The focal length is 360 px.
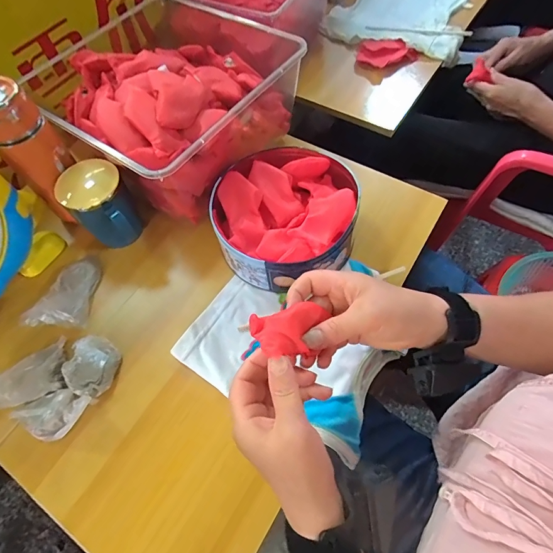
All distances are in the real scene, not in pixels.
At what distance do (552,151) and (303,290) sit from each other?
22.41 inches

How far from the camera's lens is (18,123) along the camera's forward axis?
41.1cm

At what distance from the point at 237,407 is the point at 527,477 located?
20.4 cm

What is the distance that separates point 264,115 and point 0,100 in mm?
314

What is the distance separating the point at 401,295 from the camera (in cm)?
33.0

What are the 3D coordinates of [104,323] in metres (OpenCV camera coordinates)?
(-0.222, 0.061, 0.462)

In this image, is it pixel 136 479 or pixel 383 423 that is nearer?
pixel 136 479

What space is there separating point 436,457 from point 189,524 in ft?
0.998

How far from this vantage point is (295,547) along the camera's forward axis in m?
0.274

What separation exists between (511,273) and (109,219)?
0.707 m

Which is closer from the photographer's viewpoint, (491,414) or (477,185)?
(491,414)

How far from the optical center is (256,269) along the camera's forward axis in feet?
1.422

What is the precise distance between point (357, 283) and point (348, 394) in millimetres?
143

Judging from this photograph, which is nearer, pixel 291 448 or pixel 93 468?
pixel 291 448

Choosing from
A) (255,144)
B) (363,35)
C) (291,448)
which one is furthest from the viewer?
(363,35)

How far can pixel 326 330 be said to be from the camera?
32.8 cm

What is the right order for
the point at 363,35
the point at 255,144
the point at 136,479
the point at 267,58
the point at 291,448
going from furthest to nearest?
the point at 363,35 → the point at 267,58 → the point at 255,144 → the point at 136,479 → the point at 291,448

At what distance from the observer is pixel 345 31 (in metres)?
0.775

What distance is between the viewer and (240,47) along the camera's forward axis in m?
0.686

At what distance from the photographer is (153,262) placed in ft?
1.662

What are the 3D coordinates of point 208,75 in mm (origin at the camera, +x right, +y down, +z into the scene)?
(-92, -272, 484)

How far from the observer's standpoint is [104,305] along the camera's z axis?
47.4cm

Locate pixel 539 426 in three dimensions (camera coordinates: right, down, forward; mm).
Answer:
(189, 108, 257)
